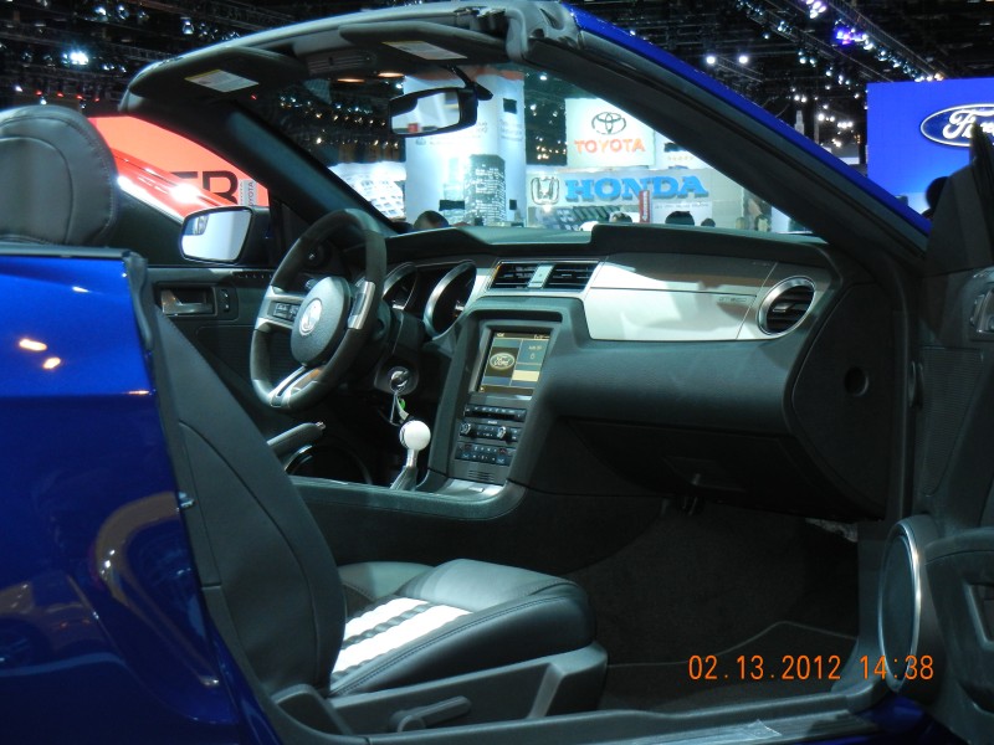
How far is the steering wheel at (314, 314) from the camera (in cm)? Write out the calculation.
Opposite edges: (358, 209), (286, 411)
True size: about 37.0 cm
Size in pixels = sqrt((358 - 286)^2 + (411 - 209)^2) = 214 px
Focal length: about 2210 px
Distance from the camera = focal length * true size / size in pixels = 2210 * 37.0 / 214 = 382.1 cm
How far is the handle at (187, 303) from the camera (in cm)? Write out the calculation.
Opposite edges: (159, 301), (214, 299)
True size: about 10.0 cm
Size in pixels = sqrt((214 - 159)^2 + (301 - 299)^2) = 55 px
Distance from the camera = focal length * true size / size in pixels = 2210 * 10.0 / 55 = 401.8 cm
